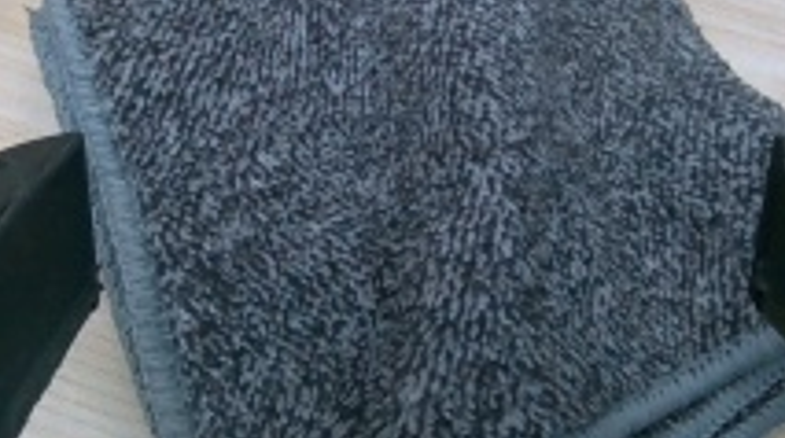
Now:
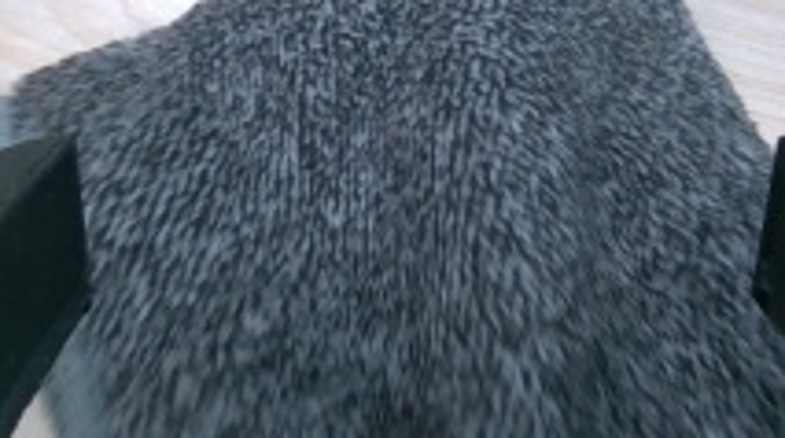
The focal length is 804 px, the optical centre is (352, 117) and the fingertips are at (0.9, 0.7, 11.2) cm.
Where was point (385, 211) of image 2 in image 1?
[379, 80]
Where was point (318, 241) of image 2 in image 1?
[322, 105]
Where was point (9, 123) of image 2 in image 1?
out of view
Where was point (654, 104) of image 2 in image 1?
[610, 1]
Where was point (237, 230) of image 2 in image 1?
[254, 89]
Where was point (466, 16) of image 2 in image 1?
out of view
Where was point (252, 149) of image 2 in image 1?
[267, 28]
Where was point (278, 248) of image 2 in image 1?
[287, 109]
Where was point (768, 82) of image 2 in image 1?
[715, 0]
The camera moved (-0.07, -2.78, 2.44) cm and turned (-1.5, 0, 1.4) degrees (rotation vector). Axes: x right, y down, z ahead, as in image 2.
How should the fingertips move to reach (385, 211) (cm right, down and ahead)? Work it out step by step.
In image 1: (379, 80)
Lens distortion: small
Without the rotation = (379, 80) rotated by (1.5, 0, -1.4) degrees = (378, 58)
Shift in y = 58 - 211 = -153 px
Pixels from centre = 58 - 117 = -59 px
Depth = (focal length * move down - pixels from centre * move ahead) / shift = (804 * (-2.78) - (-59) * 2.44) / (-153) = (-2235.12 - (-143.96)) / (-153) = -2091.16 / (-153) = 13.7 cm
Right of the camera = (x - centre x) * depth / focal length = (385 - 352) * 13.7 / 804 = 0.6 cm
Down from the camera = (y - centre y) * depth / focal length = (211 - 117) * 13.7 / 804 = 1.6 cm
Offset = (right, down, depth) - fingertips = (0.6, 1.6, 13.7) - (0.9, 0.7, 11.2) = (-0.3, 0.9, 2.5) cm
Between the fingers? no
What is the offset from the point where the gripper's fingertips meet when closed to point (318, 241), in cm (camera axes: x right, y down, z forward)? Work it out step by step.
In image 1: (322, 105)
Lens distortion: small
Without the rotation = (322, 105) rotated by (1.5, 0, -1.4) degrees = (321, 85)
Shift in y = 85 - 241 = -156 px
Pixels from centre = 85 - 117 = -32 px
Depth = (focal length * move down - pixels from centre * move ahead) / shift = (804 * (-2.78) - (-32) * 2.44) / (-156) = (-2235.12 - (-78.08)) / (-156) = -2157.04 / (-156) = 13.8 cm
Right of the camera = (x - centre x) * depth / focal length = (318 - 352) * 13.8 / 804 = -0.6 cm
Down from the camera = (y - centre y) * depth / focal length = (241 - 117) * 13.8 / 804 = 2.1 cm
Offset = (right, down, depth) - fingertips = (-0.6, 2.1, 13.8) - (0.9, 0.7, 11.2) = (-1.5, 1.4, 2.6) cm
Between the fingers? no
